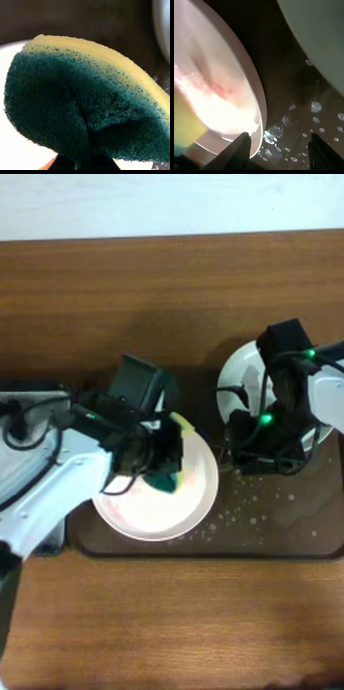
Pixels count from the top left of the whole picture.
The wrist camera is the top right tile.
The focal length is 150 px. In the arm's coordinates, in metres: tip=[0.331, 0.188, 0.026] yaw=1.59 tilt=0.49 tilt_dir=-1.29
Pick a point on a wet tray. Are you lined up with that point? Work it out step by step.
Wet tray: at (327, 117)
Spot straight below the gripper: (297, 110)
Offset right in the image ~ 0.022 m
Offset up in the image ~ 0.002 m
Image right, in the arm's axes = (cos(yaw), sin(yaw)) = (cos(1.59), sin(1.59)) = (-0.019, 1.000)
Image up, in the arm's axes = (-sin(yaw), cos(yaw)) = (-1.000, -0.019)
Move = offset right * image right + offset up * image up = 0.022 * (-0.019, 1.000) + 0.002 * (-1.000, -0.019) = (-0.002, 0.022) m
Target = tip + move = (0.331, 0.188) + (-0.002, 0.022) = (0.329, 0.210) m
Distance to move = sqrt((-0.002)**2 + 0.022**2) = 0.022 m
Lined up (within 0.02 m)? 0.022 >= 0.02, so no
